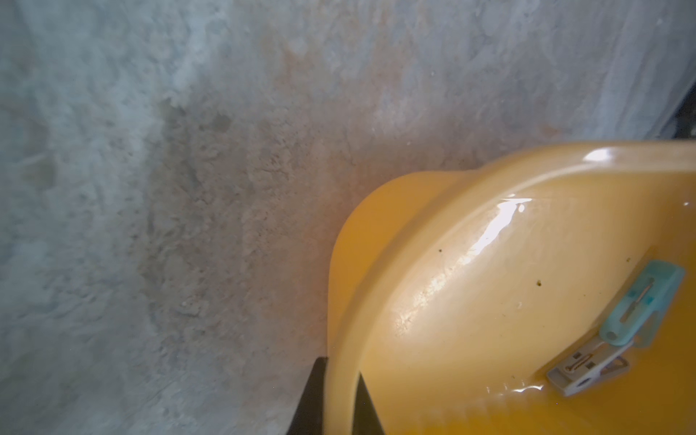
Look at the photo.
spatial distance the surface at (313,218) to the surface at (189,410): 91mm
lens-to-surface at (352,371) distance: 64mm
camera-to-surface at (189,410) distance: 101mm
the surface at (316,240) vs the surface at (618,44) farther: the surface at (618,44)
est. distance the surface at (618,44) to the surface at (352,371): 244mm
